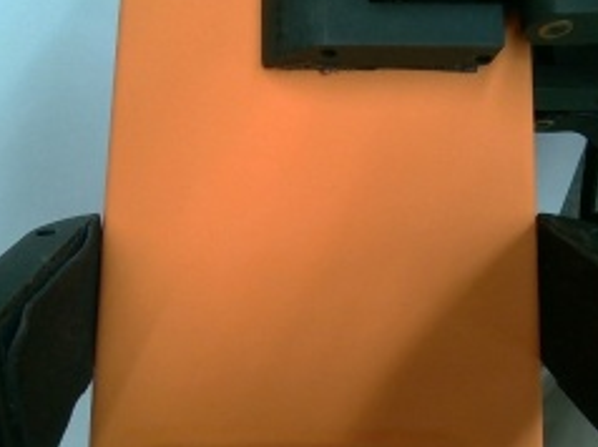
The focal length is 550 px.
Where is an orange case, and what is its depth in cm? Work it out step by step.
Position in the image: (320, 357)
Opposite edges: (106, 246), (533, 246)
Size in pixels = 533 - 106 = 427 px
Real size ~ 6.8 cm
Distance from the camera = focal length * real size / size in pixels = 550 * 6.8 / 427 = 8.8 cm
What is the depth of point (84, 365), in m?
0.083
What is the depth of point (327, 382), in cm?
8.3
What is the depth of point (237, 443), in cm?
8.1
